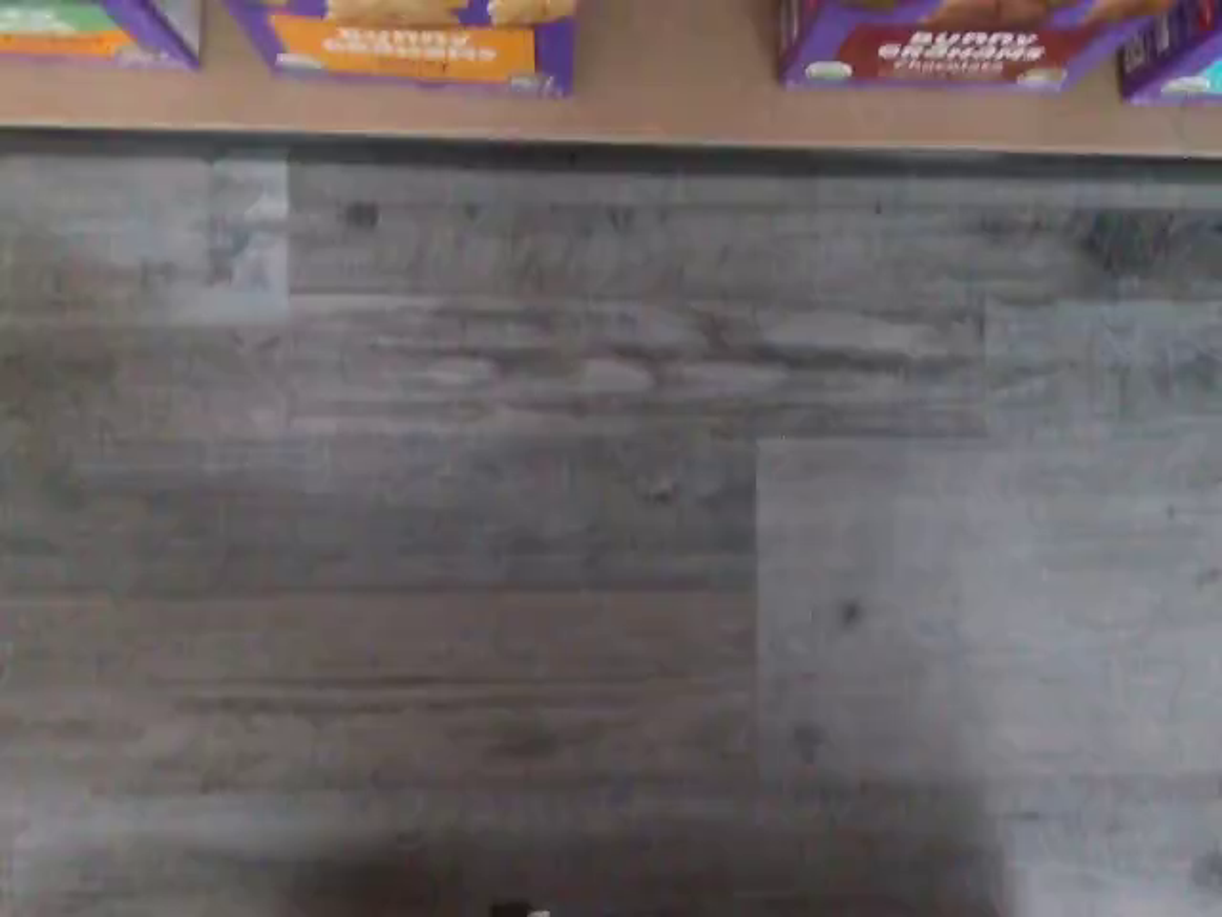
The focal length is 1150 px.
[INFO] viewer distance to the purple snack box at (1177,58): 0.513 m
